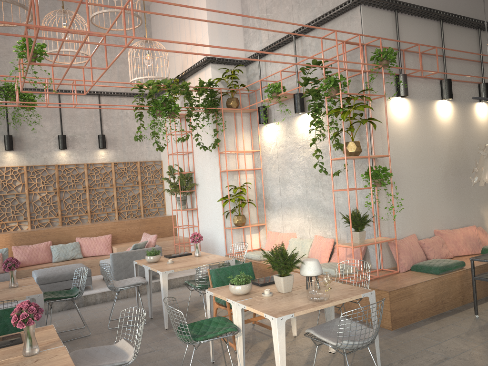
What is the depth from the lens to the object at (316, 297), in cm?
404.5
